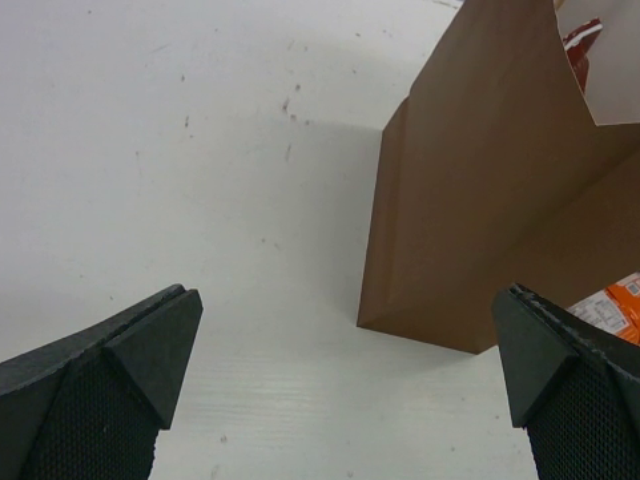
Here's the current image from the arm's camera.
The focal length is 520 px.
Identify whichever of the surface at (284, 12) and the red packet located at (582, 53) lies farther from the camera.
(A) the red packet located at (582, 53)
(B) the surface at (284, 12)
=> (B) the surface at (284, 12)
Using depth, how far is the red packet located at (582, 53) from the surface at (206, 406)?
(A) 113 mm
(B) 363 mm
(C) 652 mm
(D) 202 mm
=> (B) 363 mm
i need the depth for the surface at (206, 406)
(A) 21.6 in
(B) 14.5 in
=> (B) 14.5 in
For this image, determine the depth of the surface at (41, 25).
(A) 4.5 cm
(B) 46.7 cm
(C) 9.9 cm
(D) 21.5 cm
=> (B) 46.7 cm
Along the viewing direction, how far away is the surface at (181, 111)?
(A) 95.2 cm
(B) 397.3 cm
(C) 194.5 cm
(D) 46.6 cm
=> (D) 46.6 cm
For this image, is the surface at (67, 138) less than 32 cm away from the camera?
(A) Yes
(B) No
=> (B) No
